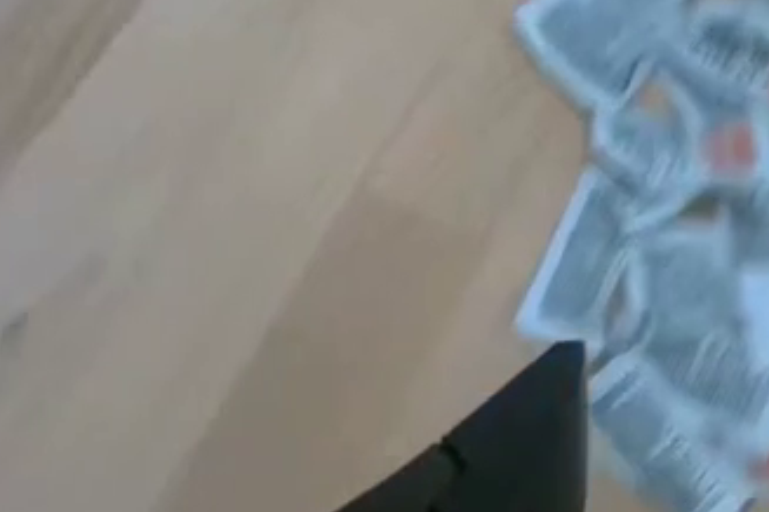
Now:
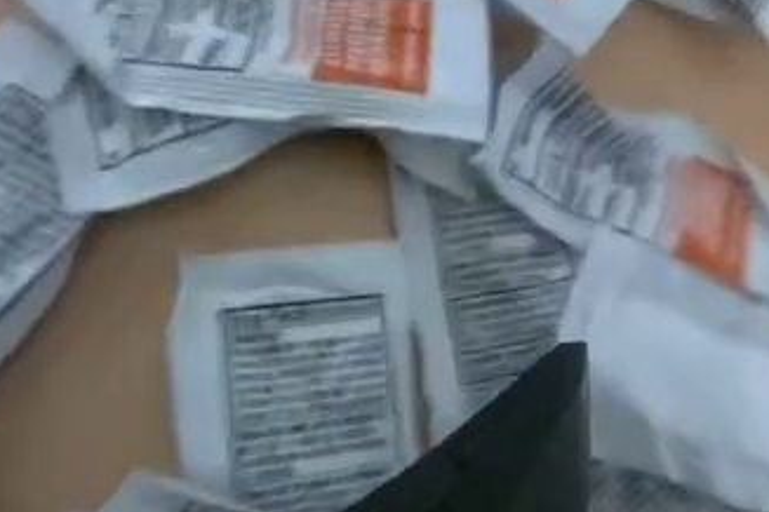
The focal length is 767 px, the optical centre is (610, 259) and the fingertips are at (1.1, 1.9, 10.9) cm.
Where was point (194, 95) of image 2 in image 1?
[665, 183]
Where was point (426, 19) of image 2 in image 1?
[749, 139]
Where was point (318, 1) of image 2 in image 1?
[706, 138]
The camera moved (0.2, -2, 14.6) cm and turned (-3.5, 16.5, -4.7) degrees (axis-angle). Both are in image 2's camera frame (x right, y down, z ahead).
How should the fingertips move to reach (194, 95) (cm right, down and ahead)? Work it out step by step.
Match in image 1: (665, 183)
Lens distortion: small
Without the rotation = (665, 183) rotated by (3.5, -16.5, 4.7) degrees = (449, 129)
Parallax in x = 449 - 194 = 255 px
Pixels from centre = 449 - 610 = -161 px
Depth = (focal length * move right - pixels from centre * move ahead) / parallax = (767 * 0.2 - (-161) * 14.6) / 255 = (153.4 - (-2350.6)) / 255 = 2504 / 255 = 9.8 cm
Right of the camera = (x - centre x) * depth / focal length = (194 - 610) * 9.8 / 767 = -5.3 cm
Down from the camera = (y - centre y) * depth / focal length = (95 - 259) * 9.8 / 767 = -2.1 cm
Offset = (right, down, depth) - fingertips = (-5.3, -2.1, 9.8) - (1.1, 1.9, 10.9) = (-6.4, -4.0, -1.1) cm
Between the fingers? no
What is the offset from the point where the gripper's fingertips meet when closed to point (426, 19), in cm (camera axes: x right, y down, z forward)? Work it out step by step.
Match in image 1: (749, 139)
Lens distortion: small
Without the rotation = (749, 139) rotated by (3.5, -16.5, 4.7) degrees = (538, 95)
Parallax in x = 538 - 426 = 112 px
Pixels from centre = 538 - 610 = -72 px
Depth = (focal length * move right - pixels from centre * move ahead) / parallax = (767 * 0.2 - (-72) * 14.6) / 112 = (153.4 - (-1051.2)) / 112 = 1204.6 / 112 = 10.8 cm
Right of the camera = (x - centre x) * depth / focal length = (426 - 610) * 10.8 / 767 = -2.6 cm
Down from the camera = (y - centre y) * depth / focal length = (19 - 259) * 10.8 / 767 = -3.4 cm
Offset = (right, down, depth) - fingertips = (-2.6, -3.4, 10.8) - (1.1, 1.9, 10.9) = (-3.7, -5.3, -0.1) cm
Between the fingers? no
